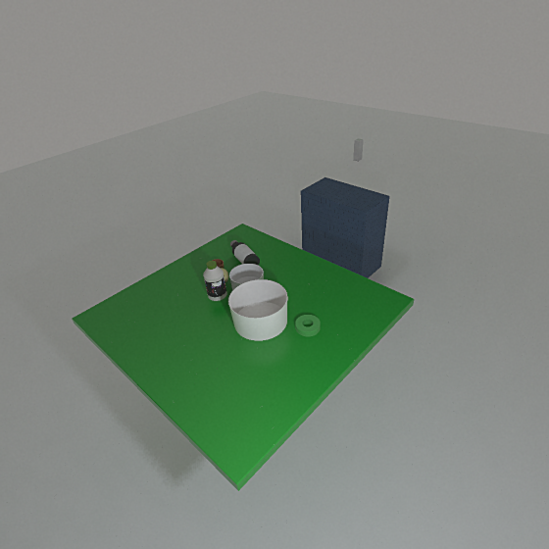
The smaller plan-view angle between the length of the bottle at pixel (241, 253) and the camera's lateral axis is 60°.
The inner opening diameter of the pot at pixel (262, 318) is 0.166 m.
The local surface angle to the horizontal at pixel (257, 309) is 0°.
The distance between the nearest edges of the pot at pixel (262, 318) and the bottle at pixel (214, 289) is 0.084 m.
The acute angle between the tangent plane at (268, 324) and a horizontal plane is 87°.
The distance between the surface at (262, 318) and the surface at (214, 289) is 0.250 m.
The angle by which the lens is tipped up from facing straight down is 53°.
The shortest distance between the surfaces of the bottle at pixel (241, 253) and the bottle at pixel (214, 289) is 0.113 m.
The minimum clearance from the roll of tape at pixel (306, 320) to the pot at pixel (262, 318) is 0.027 m.
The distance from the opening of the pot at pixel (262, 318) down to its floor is 0.084 m.
